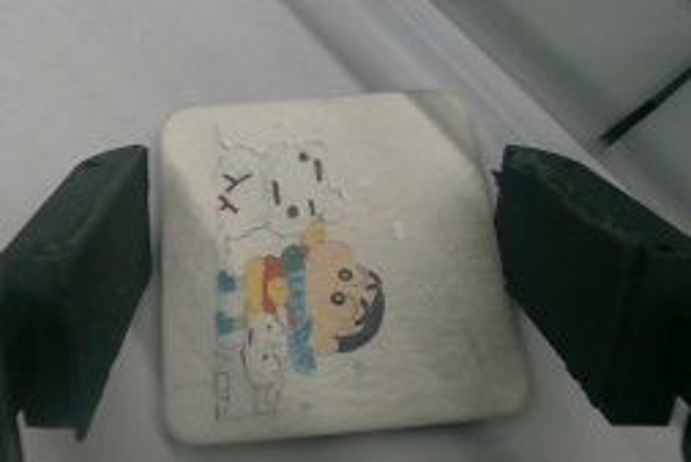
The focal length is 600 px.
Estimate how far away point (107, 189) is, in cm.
7.9
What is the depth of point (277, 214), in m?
0.090
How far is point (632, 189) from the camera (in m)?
0.111
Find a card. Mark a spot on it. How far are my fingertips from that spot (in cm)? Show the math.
Where the fingertips would meet: pixel (318, 186), depth ~ 11.2 cm
Card: pixel (340, 318), depth ~ 8.4 cm
Forward = object depth - fingertip depth = 8.4 - 11.2 = -2.8 cm
Right of the fingertips ~ 0.1 cm
Down from the fingertips ~ 1.7 cm
Total distance = sqrt(forward**2 + right**2 + down**2) = sqrt((-2.8)**2 + 0.1**2 + 1.7**2) = 3.3 cm
